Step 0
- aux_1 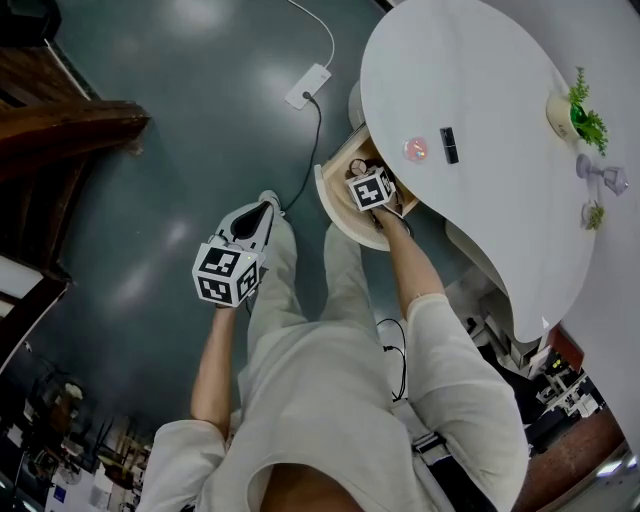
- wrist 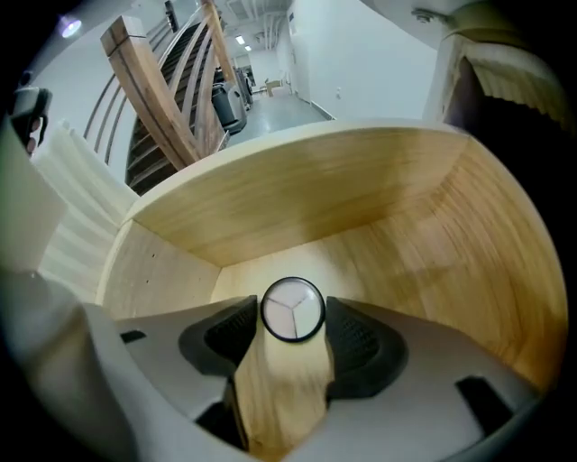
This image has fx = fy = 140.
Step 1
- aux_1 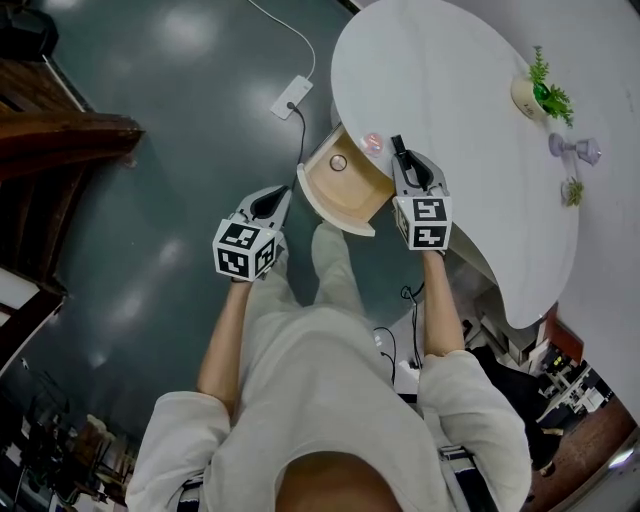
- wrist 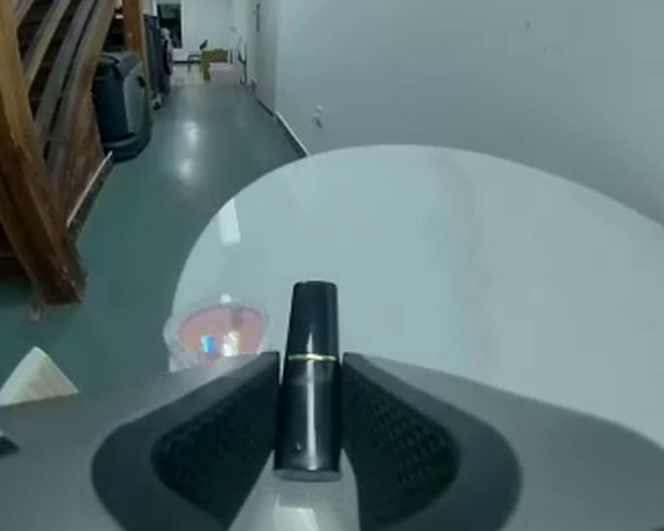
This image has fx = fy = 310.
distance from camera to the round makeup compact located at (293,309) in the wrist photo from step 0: 0.094 metres.
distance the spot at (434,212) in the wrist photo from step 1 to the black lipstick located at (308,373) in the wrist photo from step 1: 0.216 metres.
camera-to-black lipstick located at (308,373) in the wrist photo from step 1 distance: 0.119 metres.
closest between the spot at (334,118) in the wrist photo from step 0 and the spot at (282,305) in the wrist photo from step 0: The spot at (282,305) in the wrist photo from step 0.
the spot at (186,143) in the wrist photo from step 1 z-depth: 2.159 metres.
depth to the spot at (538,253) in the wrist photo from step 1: 0.254 metres.
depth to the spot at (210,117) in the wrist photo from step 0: 1.070 metres.
